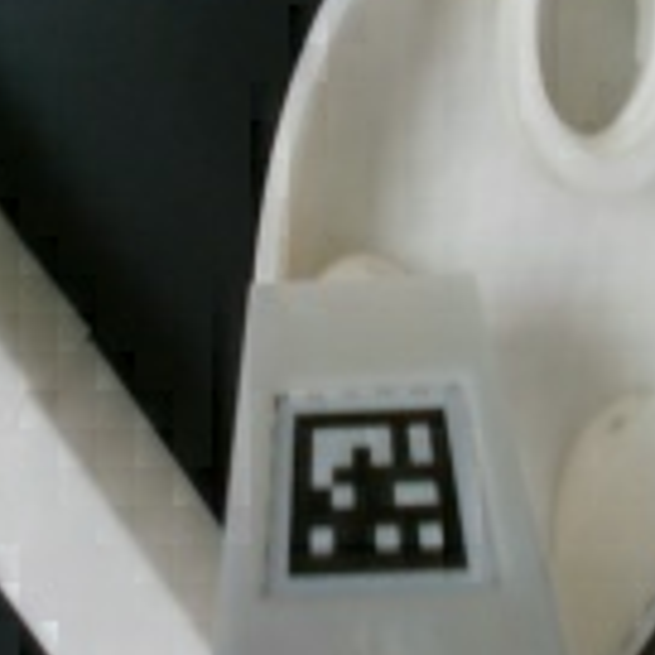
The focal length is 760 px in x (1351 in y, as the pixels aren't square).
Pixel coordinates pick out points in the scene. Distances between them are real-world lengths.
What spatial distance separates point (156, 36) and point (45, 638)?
70 millimetres

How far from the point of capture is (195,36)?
0.156 meters

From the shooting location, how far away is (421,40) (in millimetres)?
153

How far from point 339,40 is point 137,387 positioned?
60mm

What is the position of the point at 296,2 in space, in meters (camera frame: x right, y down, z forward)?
(-0.006, -0.037, 0.154)

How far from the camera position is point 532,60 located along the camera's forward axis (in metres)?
0.137

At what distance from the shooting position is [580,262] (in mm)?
153

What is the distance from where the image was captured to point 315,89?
140mm

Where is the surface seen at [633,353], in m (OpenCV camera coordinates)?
(0.062, 0.003, 0.153)

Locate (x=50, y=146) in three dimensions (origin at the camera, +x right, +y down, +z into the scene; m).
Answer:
(-0.057, -0.021, 0.160)

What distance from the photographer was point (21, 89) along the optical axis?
15.9 cm

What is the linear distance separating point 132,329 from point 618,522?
0.328 feet

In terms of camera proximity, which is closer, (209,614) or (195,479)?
(209,614)

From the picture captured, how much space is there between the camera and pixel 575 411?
156 mm

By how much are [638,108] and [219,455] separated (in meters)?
0.093

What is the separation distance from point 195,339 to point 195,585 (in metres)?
0.033

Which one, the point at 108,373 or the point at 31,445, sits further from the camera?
the point at 108,373

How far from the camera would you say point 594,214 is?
152 mm

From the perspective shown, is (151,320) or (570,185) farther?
(151,320)

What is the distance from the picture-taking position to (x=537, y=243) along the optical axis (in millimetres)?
154

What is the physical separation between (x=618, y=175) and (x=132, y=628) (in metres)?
0.099
